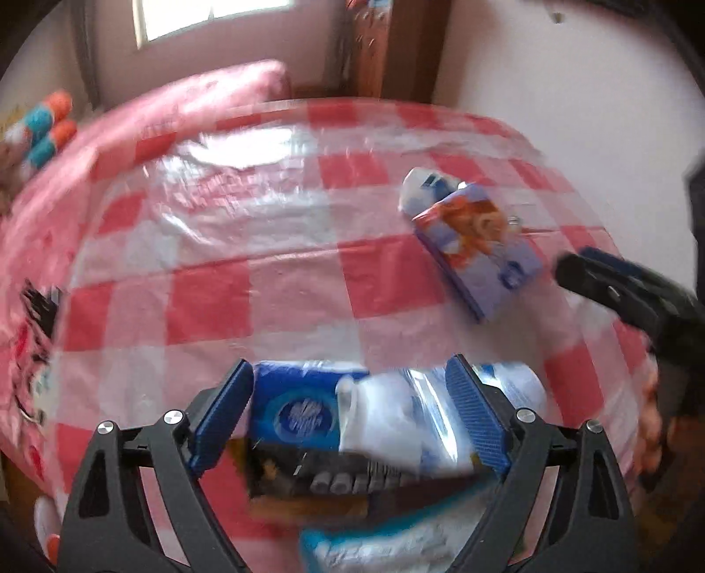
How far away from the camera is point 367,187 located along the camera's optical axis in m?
0.21

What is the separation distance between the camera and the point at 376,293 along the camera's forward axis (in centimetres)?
15.7

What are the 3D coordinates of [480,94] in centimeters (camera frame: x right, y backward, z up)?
(55.3, -81.8, 80.8)

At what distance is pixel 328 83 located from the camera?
183.7 centimetres

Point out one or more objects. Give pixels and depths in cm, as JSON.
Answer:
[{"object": "blue packet", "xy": [302, 412], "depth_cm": 10.6}, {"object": "crumpled white plastic bag", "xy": [397, 423], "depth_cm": 9.2}, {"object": "dark coffee sachet", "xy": [335, 483], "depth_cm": 8.5}]

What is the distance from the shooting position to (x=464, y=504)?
94mm

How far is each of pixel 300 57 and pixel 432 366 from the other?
2.50m

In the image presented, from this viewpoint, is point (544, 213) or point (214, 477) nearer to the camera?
point (214, 477)

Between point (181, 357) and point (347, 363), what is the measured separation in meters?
0.09

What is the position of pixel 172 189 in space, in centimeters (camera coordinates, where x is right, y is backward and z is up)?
(-16.4, -20.1, 9.2)

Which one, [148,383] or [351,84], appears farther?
[351,84]

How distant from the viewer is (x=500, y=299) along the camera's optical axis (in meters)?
0.13

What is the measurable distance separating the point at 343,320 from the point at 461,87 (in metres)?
1.32

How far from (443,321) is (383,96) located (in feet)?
4.77

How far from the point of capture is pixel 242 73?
0.85m

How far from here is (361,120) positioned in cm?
27.1

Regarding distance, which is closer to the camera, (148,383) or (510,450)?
(510,450)

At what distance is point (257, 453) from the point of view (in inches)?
3.48
